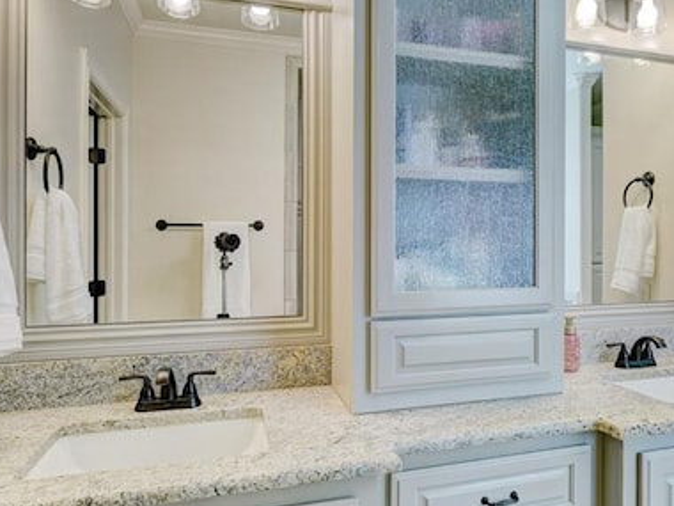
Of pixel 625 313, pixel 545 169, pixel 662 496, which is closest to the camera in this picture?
pixel 662 496

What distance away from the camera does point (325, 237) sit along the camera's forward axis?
5.76ft

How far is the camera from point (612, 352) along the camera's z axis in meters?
2.00

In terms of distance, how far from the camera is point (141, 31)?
1672 millimetres

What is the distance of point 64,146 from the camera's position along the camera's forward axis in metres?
1.64

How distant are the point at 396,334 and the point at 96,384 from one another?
85cm

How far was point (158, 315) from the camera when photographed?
1.67m

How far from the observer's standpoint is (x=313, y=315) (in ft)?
5.77

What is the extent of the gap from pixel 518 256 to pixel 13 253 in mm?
1374

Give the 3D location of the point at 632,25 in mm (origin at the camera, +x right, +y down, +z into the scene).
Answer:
(1129, -867, 2029)

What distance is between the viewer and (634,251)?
205cm

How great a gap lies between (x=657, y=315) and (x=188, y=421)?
1.75 meters

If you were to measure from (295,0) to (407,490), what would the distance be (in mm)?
1430

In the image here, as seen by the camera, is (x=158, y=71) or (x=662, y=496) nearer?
(x=662, y=496)

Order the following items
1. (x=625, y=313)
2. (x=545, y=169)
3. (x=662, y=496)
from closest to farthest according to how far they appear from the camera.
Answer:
1. (x=662, y=496)
2. (x=545, y=169)
3. (x=625, y=313)

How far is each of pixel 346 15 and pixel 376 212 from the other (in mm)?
564

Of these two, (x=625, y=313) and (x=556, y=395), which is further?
(x=625, y=313)

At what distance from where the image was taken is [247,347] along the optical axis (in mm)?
1721

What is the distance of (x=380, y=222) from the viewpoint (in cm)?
144

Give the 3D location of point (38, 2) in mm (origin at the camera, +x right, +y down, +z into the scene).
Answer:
(-801, -677, 1625)

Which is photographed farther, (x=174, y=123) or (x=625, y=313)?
(x=625, y=313)

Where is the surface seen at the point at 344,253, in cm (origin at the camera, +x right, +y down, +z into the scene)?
(3, 0, 153)

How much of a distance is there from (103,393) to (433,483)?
0.95 meters
